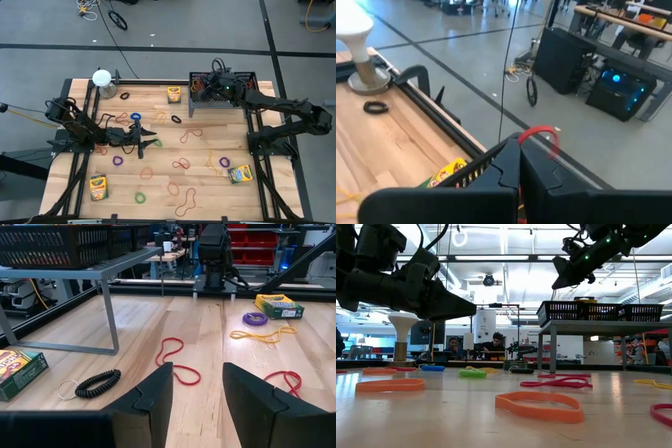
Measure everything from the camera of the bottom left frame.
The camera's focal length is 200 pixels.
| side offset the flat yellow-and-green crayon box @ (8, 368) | 23.7 cm to the left |
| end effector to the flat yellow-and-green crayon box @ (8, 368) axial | 13.6 cm |
